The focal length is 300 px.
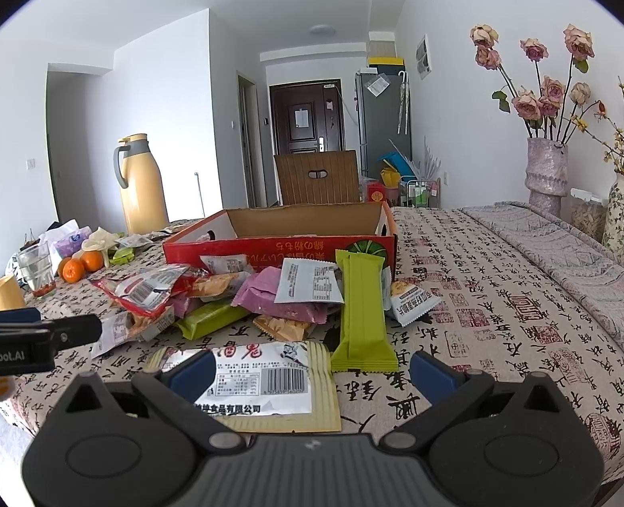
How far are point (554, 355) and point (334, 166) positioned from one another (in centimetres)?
127.0

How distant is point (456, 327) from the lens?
268mm

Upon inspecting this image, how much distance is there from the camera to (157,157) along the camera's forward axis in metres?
2.773

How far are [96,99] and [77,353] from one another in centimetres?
386.9

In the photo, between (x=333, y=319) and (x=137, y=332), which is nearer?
(x=137, y=332)

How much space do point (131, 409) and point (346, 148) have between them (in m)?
4.912

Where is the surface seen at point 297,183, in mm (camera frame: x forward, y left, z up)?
(1341, 68, 322)

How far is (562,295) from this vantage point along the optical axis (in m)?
0.294

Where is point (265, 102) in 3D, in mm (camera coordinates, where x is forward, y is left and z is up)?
(4325, 733, 2445)

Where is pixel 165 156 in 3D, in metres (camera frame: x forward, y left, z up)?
(2.765, 1.539, 1.057)

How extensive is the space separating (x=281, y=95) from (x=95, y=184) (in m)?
3.141

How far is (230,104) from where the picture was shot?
3.036 m

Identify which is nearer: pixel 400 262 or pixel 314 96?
pixel 400 262

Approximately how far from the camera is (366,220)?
0.552 m

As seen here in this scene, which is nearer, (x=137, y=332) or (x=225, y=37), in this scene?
(x=137, y=332)

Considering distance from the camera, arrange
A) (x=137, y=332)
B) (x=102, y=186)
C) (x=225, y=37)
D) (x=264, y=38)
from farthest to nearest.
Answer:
(x=264, y=38)
(x=102, y=186)
(x=225, y=37)
(x=137, y=332)

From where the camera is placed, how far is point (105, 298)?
393mm

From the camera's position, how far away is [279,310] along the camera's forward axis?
0.902 ft

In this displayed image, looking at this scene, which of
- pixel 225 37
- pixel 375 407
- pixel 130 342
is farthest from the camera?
pixel 225 37

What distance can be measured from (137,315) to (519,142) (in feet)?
4.090

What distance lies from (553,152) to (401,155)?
2178 mm

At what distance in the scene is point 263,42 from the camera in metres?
3.507

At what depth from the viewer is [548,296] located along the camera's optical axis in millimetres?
296
